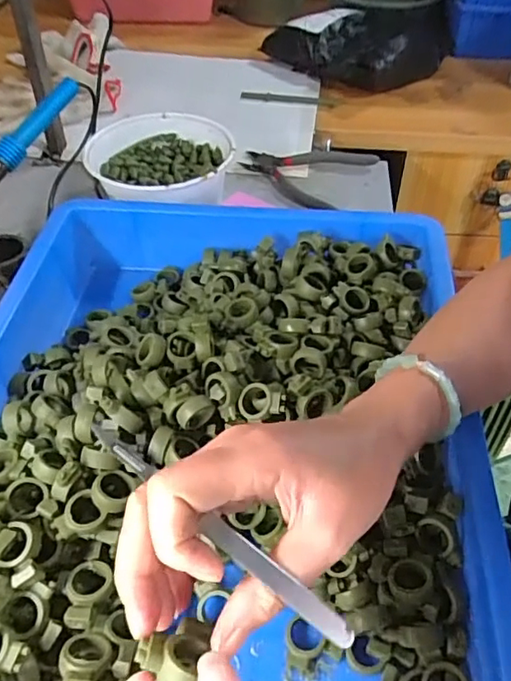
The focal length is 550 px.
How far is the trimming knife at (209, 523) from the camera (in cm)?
22.6
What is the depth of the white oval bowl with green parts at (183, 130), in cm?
65.2
